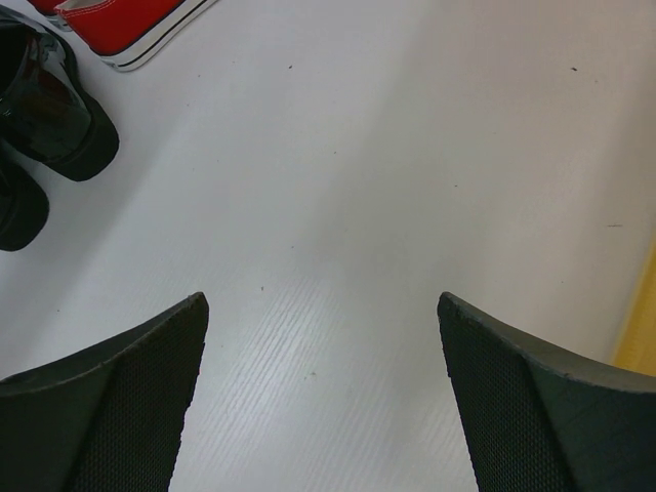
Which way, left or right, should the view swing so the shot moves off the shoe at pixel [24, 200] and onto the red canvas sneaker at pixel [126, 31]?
right

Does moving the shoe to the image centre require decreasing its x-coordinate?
no

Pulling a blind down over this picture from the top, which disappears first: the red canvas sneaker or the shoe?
the red canvas sneaker

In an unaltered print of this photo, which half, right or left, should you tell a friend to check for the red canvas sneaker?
left

